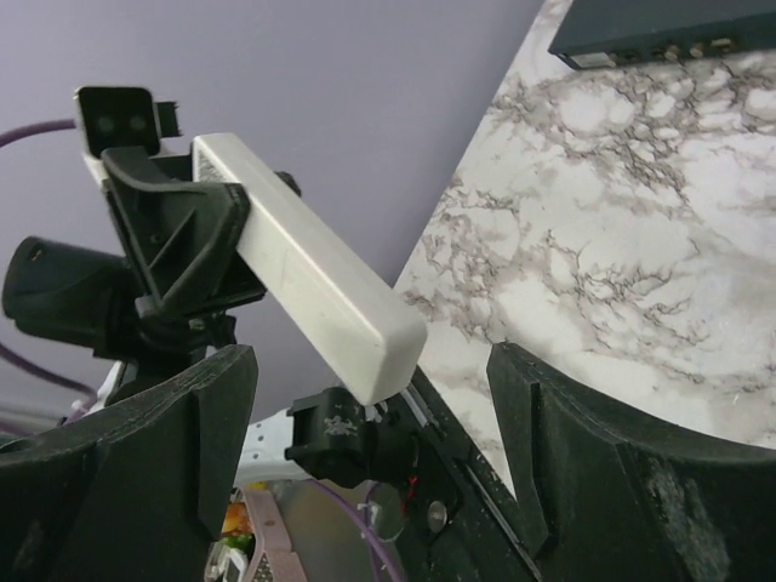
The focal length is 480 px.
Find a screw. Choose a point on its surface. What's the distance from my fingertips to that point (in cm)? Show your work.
Where the fingertips would meet: pixel (371, 356), depth ~ 14.9 cm
Screw: pixel (438, 512), depth ~ 48.2 cm
Ahead = object depth - fingertip depth = 48.2 - 14.9 = 33.3 cm
Right of the fingertips ~ 5.4 cm
Down from the fingertips ~ 20.3 cm
Total distance = sqrt(ahead**2 + right**2 + down**2) = sqrt(33.3**2 + 5.4**2 + 20.3**2) = 39.4 cm
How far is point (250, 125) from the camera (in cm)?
62.6
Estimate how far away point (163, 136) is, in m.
0.301
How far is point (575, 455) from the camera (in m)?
0.082
